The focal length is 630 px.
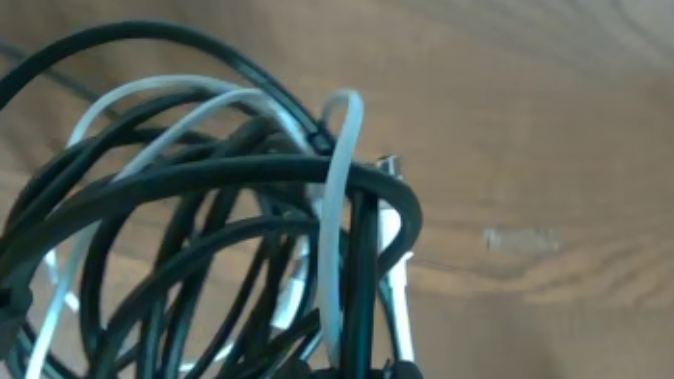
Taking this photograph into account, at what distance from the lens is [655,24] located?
23.46 inches

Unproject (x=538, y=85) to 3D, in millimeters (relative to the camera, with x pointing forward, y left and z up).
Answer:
(491, -160, 83)

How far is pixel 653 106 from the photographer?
58.2cm

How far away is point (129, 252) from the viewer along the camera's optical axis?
0.31m

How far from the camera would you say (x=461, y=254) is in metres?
0.43

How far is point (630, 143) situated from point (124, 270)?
0.45 meters

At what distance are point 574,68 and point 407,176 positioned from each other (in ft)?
0.69

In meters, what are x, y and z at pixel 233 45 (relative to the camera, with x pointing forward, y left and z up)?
(0.351, 0.058, 0.081)

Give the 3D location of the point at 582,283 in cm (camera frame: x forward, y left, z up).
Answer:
(50.1, -19.9, -7.6)

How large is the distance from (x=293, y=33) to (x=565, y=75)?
25.6 centimetres

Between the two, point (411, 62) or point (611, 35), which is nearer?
point (411, 62)

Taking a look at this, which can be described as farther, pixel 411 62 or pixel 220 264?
pixel 411 62

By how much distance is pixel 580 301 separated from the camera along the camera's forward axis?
49.9cm

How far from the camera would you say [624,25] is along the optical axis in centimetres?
56.7

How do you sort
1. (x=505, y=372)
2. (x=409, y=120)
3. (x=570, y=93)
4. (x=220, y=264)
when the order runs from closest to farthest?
(x=220, y=264) < (x=409, y=120) < (x=505, y=372) < (x=570, y=93)

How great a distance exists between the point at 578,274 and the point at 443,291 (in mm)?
146

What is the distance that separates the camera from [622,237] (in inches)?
21.16

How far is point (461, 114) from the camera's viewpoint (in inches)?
17.47

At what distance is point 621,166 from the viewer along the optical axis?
545 millimetres

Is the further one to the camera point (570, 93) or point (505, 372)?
point (570, 93)

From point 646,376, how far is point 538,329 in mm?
148

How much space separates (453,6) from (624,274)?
27.8 cm

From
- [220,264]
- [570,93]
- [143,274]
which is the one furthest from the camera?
[570,93]
